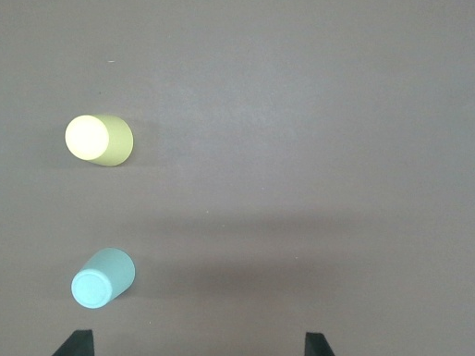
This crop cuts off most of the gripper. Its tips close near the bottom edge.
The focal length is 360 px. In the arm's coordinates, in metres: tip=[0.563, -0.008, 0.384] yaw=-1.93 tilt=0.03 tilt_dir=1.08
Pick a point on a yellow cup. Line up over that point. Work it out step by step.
Yellow cup: pixel (100, 140)
Where the gripper would land: (225, 221)
Offset right in the picture ~ -0.154 m
Offset up in the picture ~ 0.118 m
Picture right, in the arm's axes = (cos(yaw), sin(yaw)) = (cos(-1.93), sin(-1.93)) = (-0.352, -0.936)
Picture up, in the arm's axes = (-sin(yaw), cos(yaw)) = (0.936, -0.352)
Move = offset right * picture right + offset up * picture up = -0.154 * (-0.352, -0.936) + 0.118 * (0.936, -0.352) = (0.165, 0.103) m
Target = tip + move = (0.563, -0.008) + (0.165, 0.103) = (0.728, 0.095) m
Distance to move = sqrt(0.165**2 + 0.103**2) = 0.195 m
Lined up before moving (within 0.02 m)? 0.195 >= 0.02, so no
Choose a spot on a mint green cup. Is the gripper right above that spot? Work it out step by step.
Mint green cup: pixel (103, 277)
Where the gripper would land: (225, 221)
Offset right in the picture ~ -0.163 m
Offset up in the picture ~ -0.064 m
Picture right, in the arm's axes = (cos(yaw), sin(yaw)) = (cos(-1.93), sin(-1.93)) = (-0.352, -0.936)
Picture up, in the arm's axes = (-sin(yaw), cos(yaw)) = (0.936, -0.352)
Move = offset right * picture right + offset up * picture up = -0.163 * (-0.352, -0.936) + (-0.064) * (0.936, -0.352) = (-0.003, 0.175) m
Target = tip + move = (0.563, -0.008) + (-0.003, 0.175) = (0.560, 0.167) m
Distance to move = sqrt((-0.003)**2 + 0.175**2) = 0.175 m
Lined up (within 0.02 m)? 0.175 >= 0.02, so no
